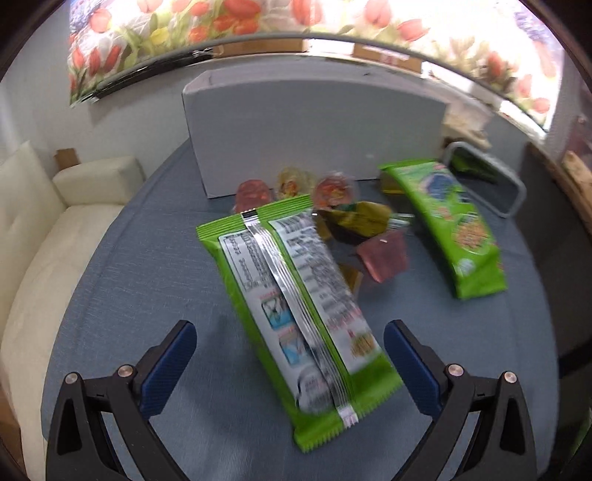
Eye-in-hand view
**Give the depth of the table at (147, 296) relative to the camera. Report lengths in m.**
0.155 metres

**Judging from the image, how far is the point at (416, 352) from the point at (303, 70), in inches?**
15.8 inches

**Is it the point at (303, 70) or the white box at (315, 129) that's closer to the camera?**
The white box at (315, 129)

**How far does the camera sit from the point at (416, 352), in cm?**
7.7 centimetres

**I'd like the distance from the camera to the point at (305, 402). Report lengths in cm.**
10.1 centimetres

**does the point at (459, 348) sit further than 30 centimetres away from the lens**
No

